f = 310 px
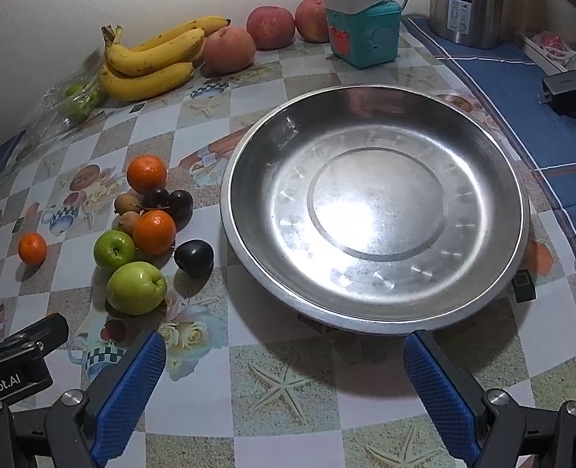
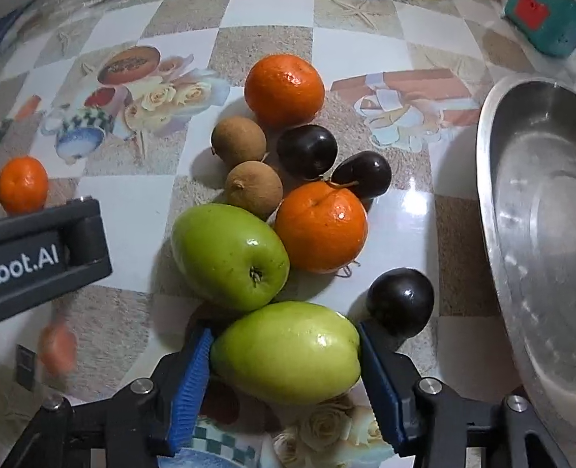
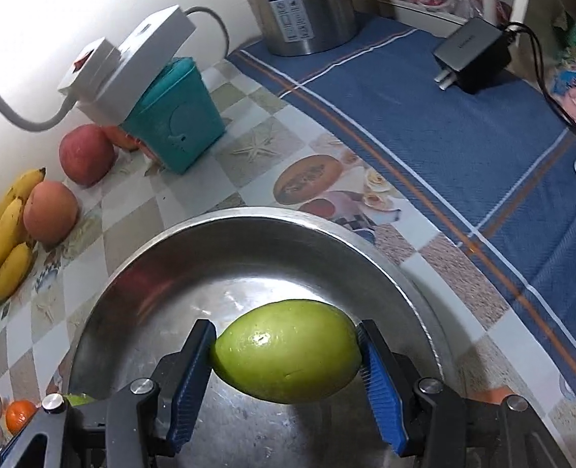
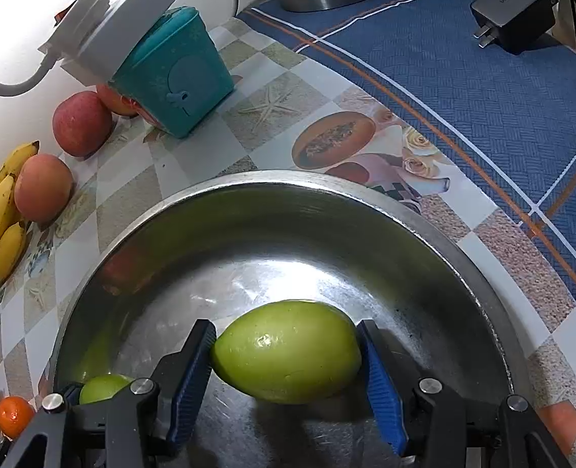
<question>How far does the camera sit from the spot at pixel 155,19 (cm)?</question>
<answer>16.2</answer>
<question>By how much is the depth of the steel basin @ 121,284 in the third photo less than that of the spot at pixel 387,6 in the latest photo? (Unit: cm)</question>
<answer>5.4</answer>
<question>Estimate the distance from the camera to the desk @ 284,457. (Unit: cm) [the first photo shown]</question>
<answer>15.2</answer>
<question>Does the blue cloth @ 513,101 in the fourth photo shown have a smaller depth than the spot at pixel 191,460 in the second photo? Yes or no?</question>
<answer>No</answer>
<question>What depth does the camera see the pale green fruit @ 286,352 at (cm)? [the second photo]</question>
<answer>9.4</answer>
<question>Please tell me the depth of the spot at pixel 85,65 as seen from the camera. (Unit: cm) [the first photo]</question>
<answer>45.5</answer>
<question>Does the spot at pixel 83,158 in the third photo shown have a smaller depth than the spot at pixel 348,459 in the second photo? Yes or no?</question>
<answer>No</answer>
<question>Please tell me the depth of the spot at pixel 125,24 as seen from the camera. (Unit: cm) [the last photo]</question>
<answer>14.6</answer>
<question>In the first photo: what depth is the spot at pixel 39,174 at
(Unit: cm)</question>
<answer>36.7</answer>
